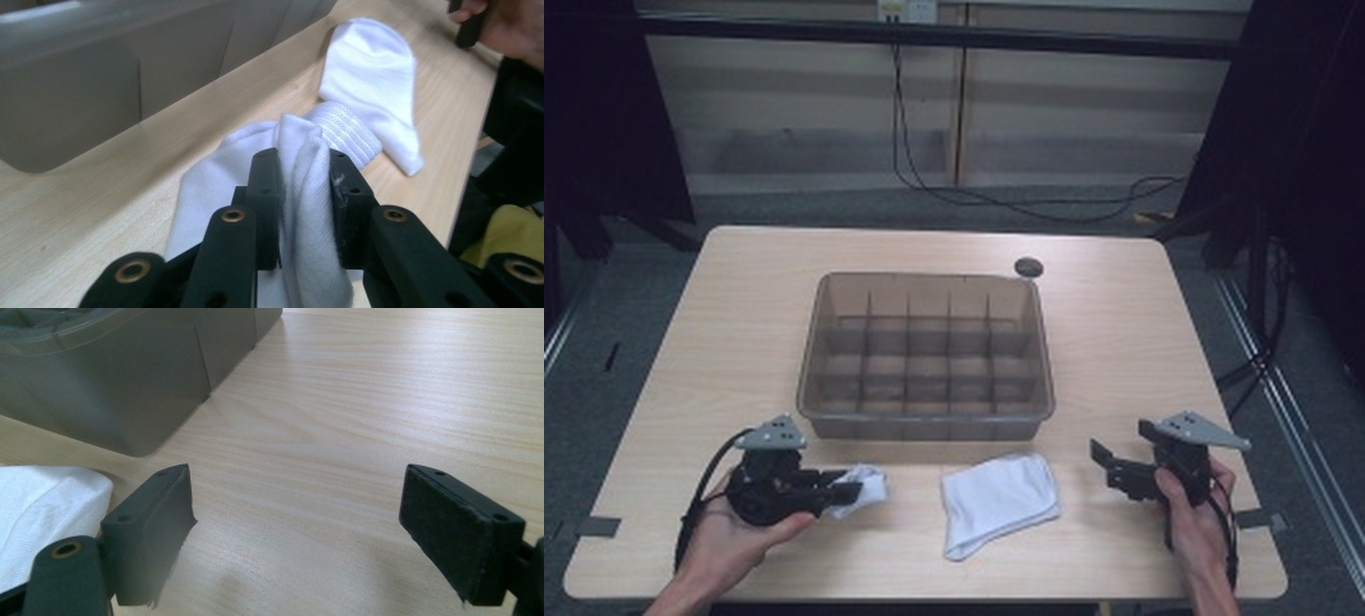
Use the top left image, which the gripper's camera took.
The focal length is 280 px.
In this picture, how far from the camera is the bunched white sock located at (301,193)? Looks like 8.7 centimeters.
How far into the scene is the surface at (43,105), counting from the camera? Around 9.5 centimeters.
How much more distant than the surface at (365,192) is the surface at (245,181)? Looks like 5.3 centimeters.
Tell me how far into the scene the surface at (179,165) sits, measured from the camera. 15.0 centimeters from the camera.
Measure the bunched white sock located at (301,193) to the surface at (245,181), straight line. They're about 4.8 centimeters apart.
